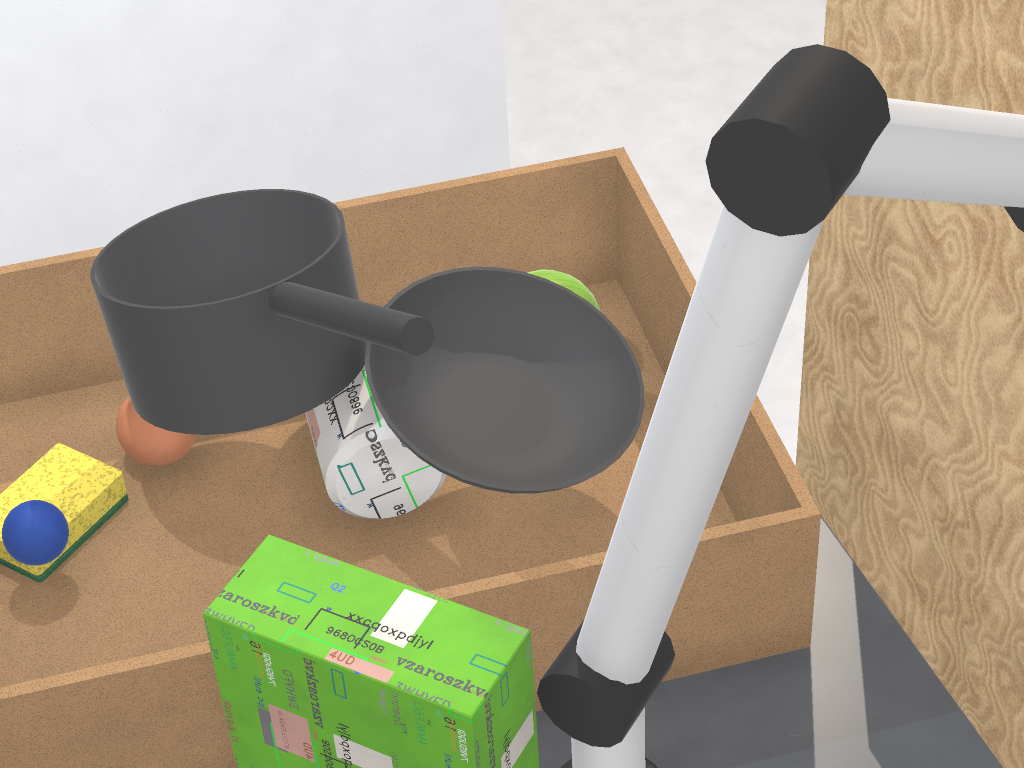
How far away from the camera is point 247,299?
4.086ft

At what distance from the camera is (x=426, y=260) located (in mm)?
1494

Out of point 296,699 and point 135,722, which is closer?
point 296,699

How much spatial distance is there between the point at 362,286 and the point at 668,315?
23.6 centimetres

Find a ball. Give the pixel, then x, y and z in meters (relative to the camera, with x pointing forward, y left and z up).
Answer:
[35,532], at (1.285, 0.307, -0.096)

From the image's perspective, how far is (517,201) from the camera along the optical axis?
1.48m

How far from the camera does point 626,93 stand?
132.68 inches

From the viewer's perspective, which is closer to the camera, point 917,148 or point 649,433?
point 917,148

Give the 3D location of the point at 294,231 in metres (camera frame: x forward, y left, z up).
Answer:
(1.389, 0.151, 0.106)

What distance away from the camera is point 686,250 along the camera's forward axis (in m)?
3.04

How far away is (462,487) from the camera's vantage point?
1390mm

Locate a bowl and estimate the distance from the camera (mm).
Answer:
(509,382), 1369 mm

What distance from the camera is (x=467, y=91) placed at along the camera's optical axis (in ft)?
5.94

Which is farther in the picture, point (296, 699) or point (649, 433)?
point (296, 699)

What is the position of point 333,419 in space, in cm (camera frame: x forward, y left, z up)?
(133.9, 12.0, -2.4)

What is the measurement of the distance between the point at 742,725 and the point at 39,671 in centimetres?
44.9

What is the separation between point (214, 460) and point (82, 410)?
11.9cm

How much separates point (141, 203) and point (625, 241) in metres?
0.49

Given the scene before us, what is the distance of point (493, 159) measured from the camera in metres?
1.87
